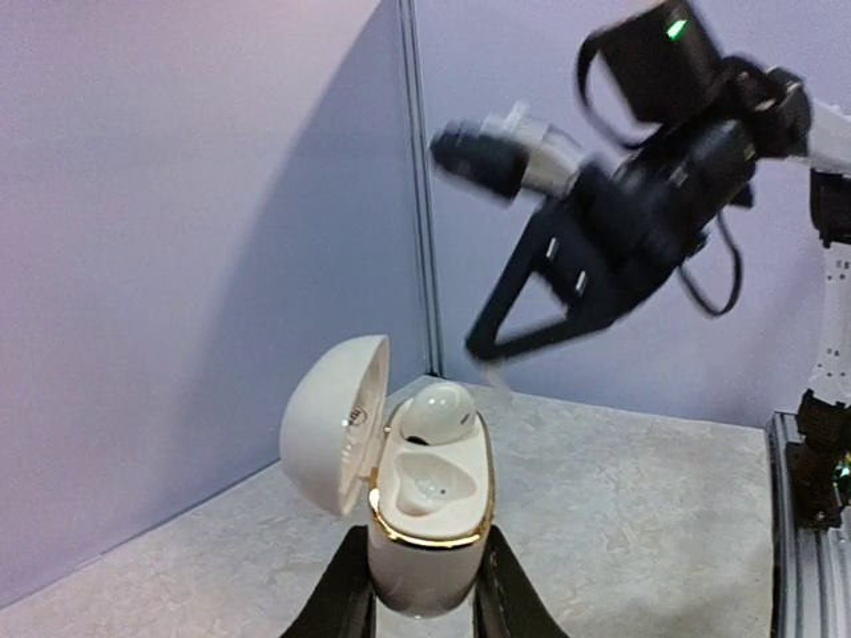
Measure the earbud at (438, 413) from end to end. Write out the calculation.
True size ≈ 1.3 cm
Edges: (406, 413), (475, 413)
Apparent size = 475 − 406 = 69 px
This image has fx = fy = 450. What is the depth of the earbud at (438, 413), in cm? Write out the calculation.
Depth = focal length × true size ÷ apparent size = 450 × 1.3 ÷ 69 = 8.5 cm
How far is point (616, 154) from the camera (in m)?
0.705
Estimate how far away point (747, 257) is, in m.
0.610
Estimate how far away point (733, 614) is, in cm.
29.8
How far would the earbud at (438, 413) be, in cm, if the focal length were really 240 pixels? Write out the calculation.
Depth = focal length × true size ÷ apparent size = 240 × 1.3 ÷ 69 = 4.5 cm
